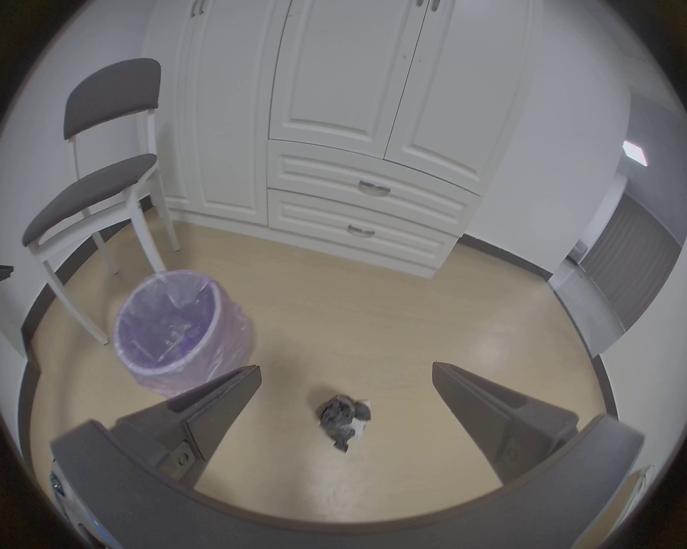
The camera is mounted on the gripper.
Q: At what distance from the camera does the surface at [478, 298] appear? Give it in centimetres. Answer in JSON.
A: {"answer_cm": 83.8}
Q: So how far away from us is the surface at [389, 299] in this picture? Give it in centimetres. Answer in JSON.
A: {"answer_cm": 71.5}
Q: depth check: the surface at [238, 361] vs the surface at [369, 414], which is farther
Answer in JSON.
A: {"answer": "surface at [238, 361]"}
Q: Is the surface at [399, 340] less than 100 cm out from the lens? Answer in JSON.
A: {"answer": true}
